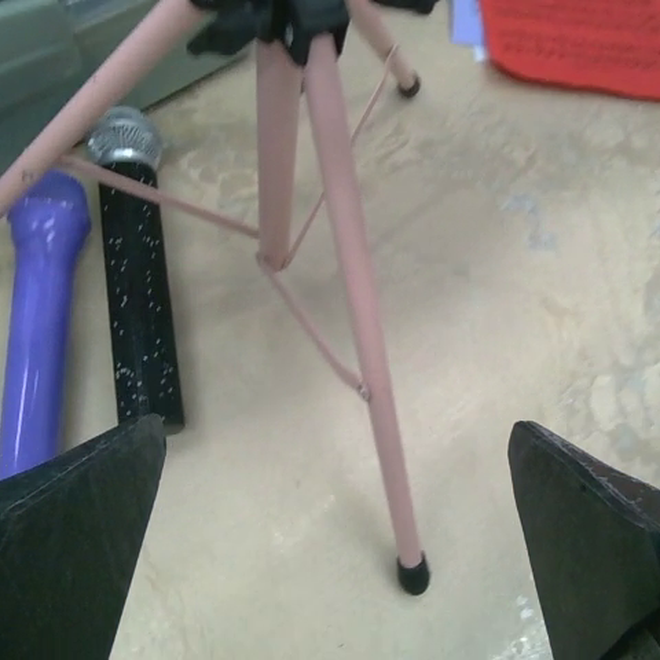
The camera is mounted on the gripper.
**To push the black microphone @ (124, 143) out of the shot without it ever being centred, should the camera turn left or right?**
Right.

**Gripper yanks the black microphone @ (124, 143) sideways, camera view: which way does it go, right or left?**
Right.

